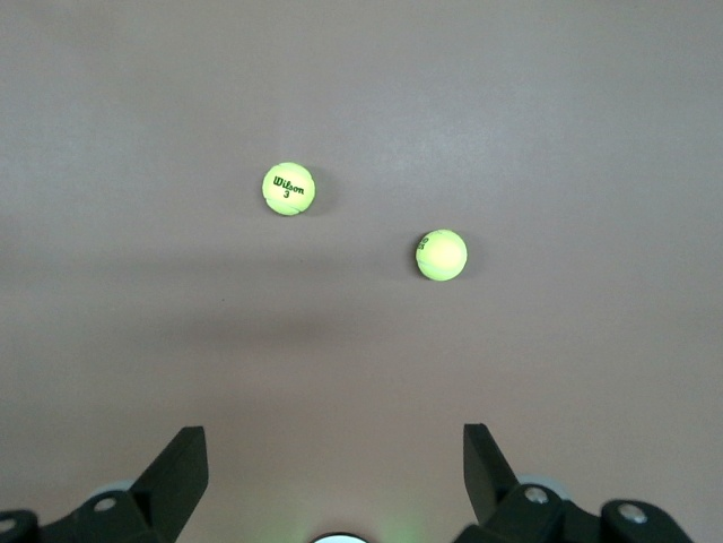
Query: The point at (x=216, y=37) — depth?
A) 41.0 cm
B) 81.7 cm
C) 57.8 cm
Result: C) 57.8 cm
Query: Depth of the point at (x=598, y=299) from the viewer?
A) 37.7 cm
B) 64.2 cm
Result: B) 64.2 cm
Query: I'd like the distance from the camera to the point at (x=482, y=102).
A) 126.7 cm
B) 59.3 cm
C) 27.8 cm
Result: B) 59.3 cm
Query: the depth at the point at (x=693, y=144)?
A) 60.2 cm
B) 32.4 cm
Result: A) 60.2 cm
Query: What distance separates the point at (x=629, y=294) from the camera?
A) 64.1 cm
B) 21.2 cm
C) 12.2 cm
D) 36.8 cm
Result: A) 64.1 cm
Query: What depth would a depth sensor at the camera report for the point at (x=412, y=329)?
A) 65.2 cm
B) 127.5 cm
C) 249.5 cm
Result: A) 65.2 cm
